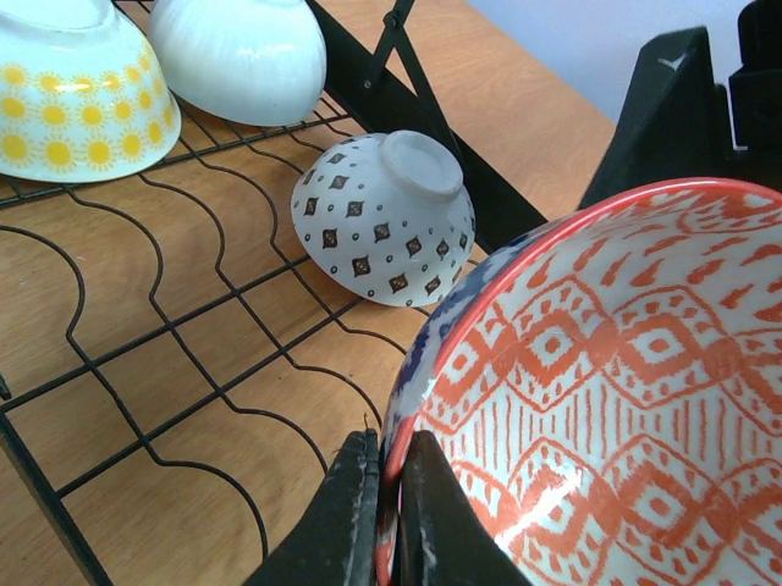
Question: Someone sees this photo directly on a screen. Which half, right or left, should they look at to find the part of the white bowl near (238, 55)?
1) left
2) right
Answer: 1

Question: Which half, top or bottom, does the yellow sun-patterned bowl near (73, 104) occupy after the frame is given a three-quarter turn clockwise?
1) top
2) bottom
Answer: 2

